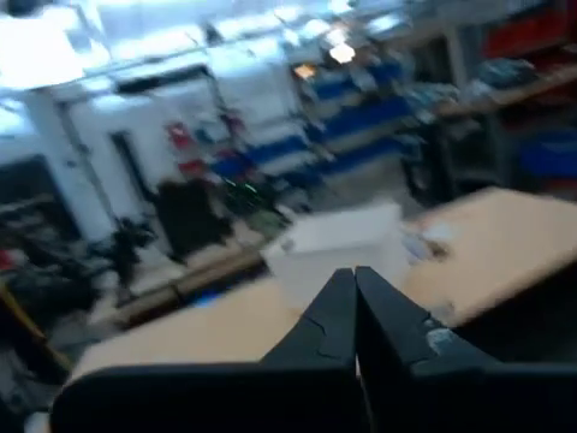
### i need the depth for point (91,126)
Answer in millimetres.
About 4343 millimetres from the camera.

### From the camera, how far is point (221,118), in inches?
It's about 187 inches away.

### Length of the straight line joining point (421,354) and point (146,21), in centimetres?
Around 504 centimetres.

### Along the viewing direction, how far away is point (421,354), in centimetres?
It's about 6 centimetres away.

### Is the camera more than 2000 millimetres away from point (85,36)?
Yes

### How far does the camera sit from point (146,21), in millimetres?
About 4351 millimetres from the camera.

